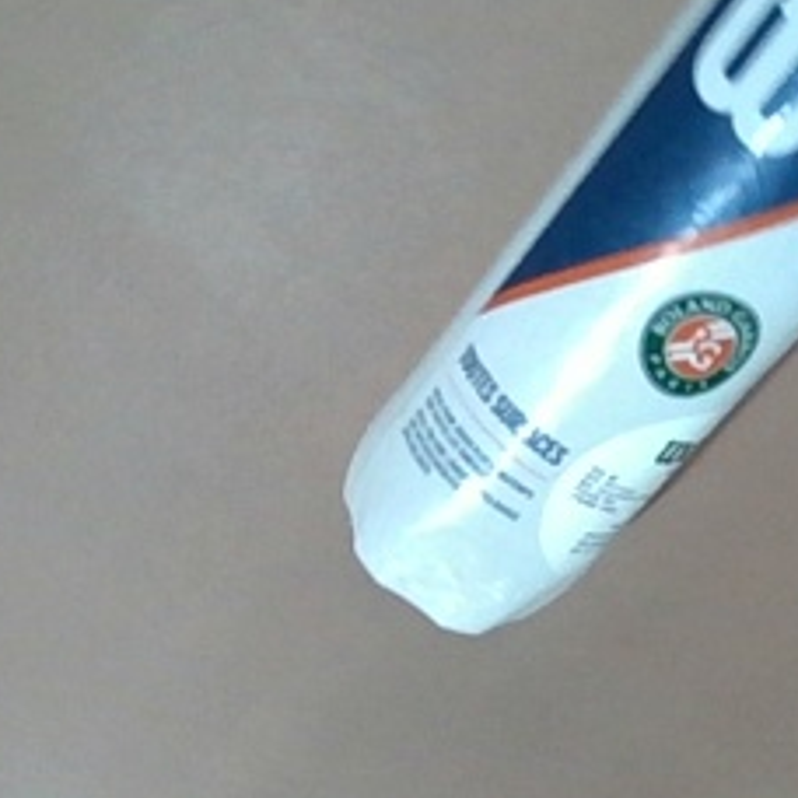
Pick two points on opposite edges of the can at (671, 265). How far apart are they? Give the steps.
True size ≈ 7.0 cm
Opposite edges: (566, 173), (779, 359)
Apparent size = √((779 − 566)² + (359 − 173)²) = 283 px
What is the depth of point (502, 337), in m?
0.343
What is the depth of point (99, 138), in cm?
40.7
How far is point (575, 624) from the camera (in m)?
0.458
